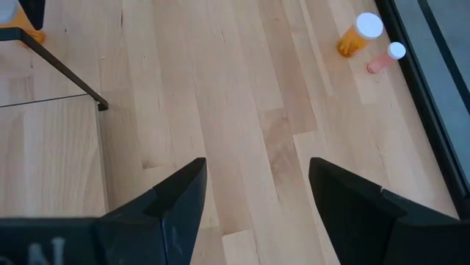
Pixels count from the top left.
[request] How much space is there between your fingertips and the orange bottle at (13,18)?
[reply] approx. 41.7 cm
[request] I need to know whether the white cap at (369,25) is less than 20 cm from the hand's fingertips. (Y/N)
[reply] N
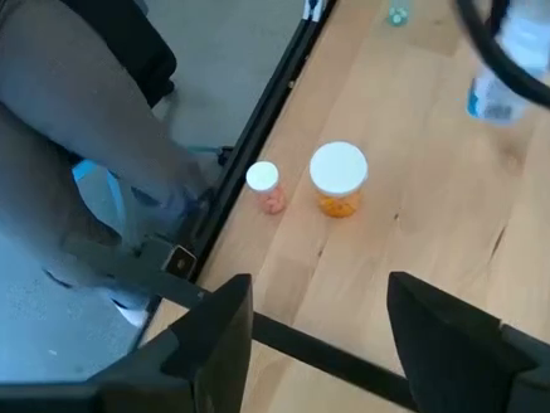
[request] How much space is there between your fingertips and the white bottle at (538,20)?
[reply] approx. 23.6 cm
